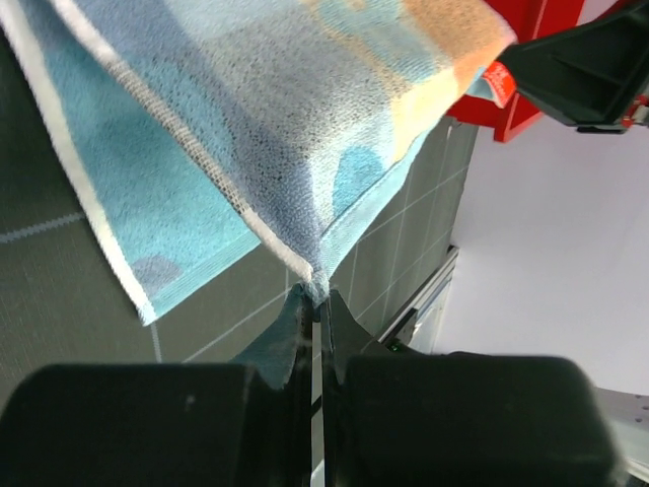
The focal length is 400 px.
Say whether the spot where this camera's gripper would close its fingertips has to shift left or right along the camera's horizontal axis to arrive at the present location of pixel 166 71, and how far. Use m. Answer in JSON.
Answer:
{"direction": "left", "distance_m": 0.048}

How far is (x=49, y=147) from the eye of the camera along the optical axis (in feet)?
0.45

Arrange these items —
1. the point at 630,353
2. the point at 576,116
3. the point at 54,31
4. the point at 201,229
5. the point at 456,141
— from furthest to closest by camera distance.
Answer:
the point at 630,353, the point at 456,141, the point at 576,116, the point at 201,229, the point at 54,31

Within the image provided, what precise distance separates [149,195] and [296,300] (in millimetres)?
94

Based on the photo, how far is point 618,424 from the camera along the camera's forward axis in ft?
1.28

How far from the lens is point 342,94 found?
14.5cm

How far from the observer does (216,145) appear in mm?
125

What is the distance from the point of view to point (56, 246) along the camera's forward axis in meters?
0.15

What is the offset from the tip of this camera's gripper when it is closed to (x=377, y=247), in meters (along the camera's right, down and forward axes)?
(0.059, -0.017, 0.277)

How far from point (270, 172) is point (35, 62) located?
0.269 feet

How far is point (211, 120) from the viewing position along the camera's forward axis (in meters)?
0.13

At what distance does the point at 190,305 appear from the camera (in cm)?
22.1

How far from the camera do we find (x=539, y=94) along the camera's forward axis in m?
0.27

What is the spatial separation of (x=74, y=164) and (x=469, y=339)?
850 millimetres

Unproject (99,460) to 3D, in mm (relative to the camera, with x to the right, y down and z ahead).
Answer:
(-17, 16, 29)

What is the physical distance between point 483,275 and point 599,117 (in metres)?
0.56

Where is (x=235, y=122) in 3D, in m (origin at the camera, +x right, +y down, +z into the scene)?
(-0.029, -0.040, 0.129)

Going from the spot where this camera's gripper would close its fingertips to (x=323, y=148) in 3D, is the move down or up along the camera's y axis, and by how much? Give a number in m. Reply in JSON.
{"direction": "up", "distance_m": 0.051}

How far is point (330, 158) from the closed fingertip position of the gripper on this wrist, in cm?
5.0

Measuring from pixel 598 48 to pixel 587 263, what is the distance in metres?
0.52

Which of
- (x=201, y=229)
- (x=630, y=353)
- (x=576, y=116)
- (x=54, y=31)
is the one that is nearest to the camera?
(x=54, y=31)

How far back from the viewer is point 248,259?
0.25 metres

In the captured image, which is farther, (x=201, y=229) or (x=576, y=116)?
(x=576, y=116)

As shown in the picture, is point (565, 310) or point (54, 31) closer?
point (54, 31)

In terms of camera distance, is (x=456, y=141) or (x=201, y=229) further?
(x=456, y=141)

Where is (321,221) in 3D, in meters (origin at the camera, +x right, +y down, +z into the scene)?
(-0.001, -0.009, 0.142)

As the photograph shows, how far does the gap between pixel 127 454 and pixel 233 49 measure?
0.461ft
